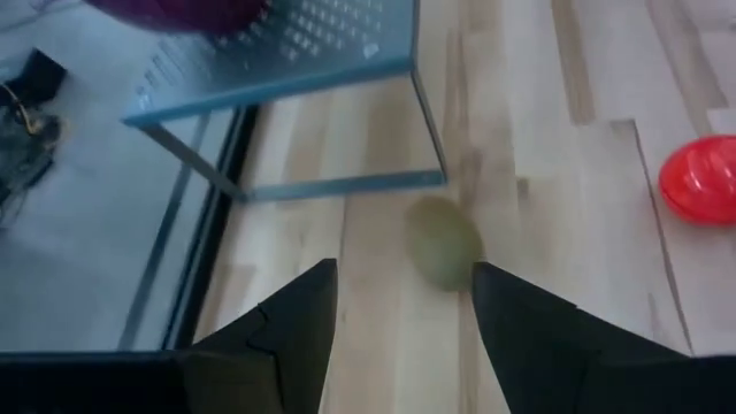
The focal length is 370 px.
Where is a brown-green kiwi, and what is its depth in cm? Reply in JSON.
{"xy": [443, 240], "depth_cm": 25.6}
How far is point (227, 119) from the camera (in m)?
0.410
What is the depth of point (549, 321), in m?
0.069
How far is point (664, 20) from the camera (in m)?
0.306
